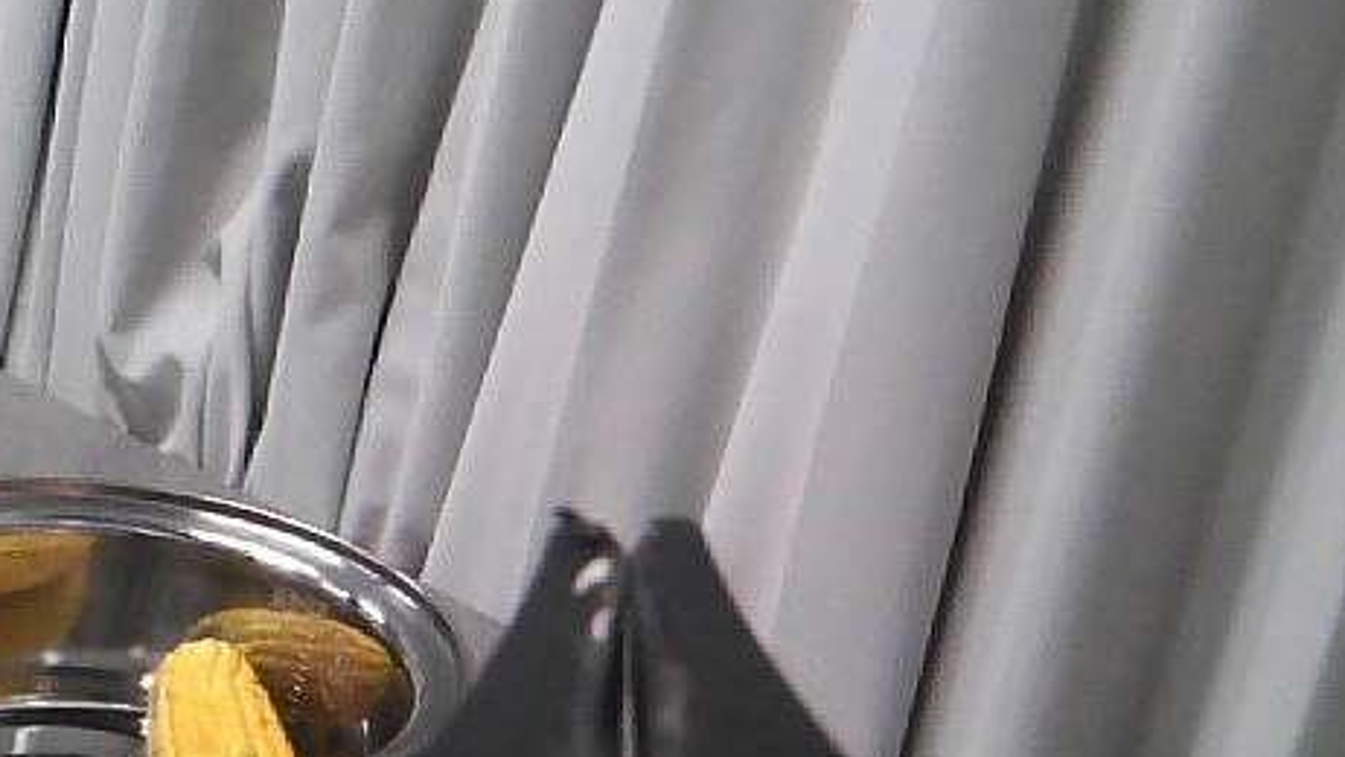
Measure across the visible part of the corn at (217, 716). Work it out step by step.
Physical span ~ 4.6 cm
Edges: (149, 716), (275, 716)
Apparent span = 275 - 149 = 126 px
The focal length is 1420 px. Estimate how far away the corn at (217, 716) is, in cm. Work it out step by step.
Depth = focal length * physical span / apparent span = 1420 * 4.6 / 126 = 51.8 cm
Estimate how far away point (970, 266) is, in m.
0.738
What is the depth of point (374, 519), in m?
0.965
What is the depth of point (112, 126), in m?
1.063
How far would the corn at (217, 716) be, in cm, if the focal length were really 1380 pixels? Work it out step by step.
Depth = focal length * physical span / apparent span = 1380 * 4.6 / 126 = 50.4 cm
